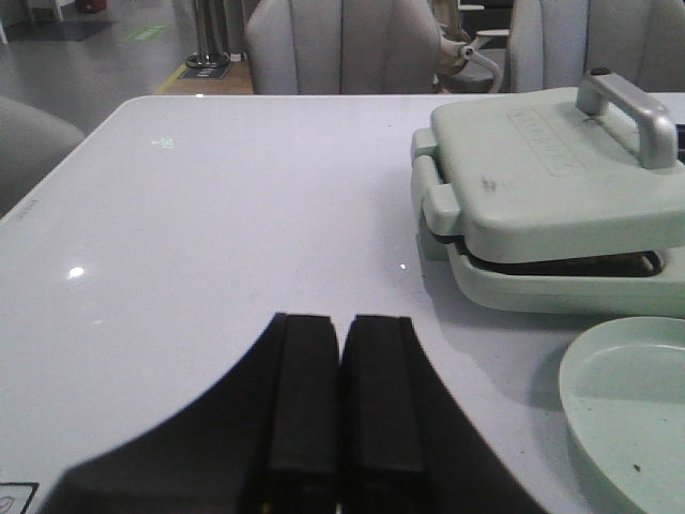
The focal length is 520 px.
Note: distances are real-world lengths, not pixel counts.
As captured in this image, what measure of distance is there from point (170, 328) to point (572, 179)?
1.064 feet

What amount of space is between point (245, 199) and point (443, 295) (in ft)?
0.862

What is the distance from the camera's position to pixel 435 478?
0.068m

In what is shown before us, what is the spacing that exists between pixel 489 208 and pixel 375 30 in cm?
112.5

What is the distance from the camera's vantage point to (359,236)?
530 mm

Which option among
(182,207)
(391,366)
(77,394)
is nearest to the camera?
(391,366)

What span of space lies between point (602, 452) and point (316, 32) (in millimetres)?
1283

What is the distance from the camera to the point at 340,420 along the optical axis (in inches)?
3.25

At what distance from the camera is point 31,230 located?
0.537 metres

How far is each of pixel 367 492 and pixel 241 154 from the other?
2.186 feet

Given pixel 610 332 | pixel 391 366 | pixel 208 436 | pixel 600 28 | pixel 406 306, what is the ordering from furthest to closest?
pixel 600 28 → pixel 406 306 → pixel 610 332 → pixel 391 366 → pixel 208 436

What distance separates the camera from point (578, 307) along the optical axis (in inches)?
15.13

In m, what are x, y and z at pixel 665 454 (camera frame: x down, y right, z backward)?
(0.131, 0.190, -0.312)

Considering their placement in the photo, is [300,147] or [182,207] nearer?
[182,207]

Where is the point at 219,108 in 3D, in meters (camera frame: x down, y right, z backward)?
(-0.205, -0.204, -0.868)

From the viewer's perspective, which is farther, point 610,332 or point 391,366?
point 610,332

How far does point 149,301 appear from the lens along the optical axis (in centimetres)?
44.3

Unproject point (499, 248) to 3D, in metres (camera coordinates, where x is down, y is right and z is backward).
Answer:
(0.011, 0.106, -0.359)

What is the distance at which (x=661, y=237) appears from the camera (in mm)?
353

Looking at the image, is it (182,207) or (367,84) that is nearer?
(182,207)

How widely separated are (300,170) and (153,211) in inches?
7.29

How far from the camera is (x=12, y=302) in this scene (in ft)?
1.444

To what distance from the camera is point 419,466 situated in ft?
0.231
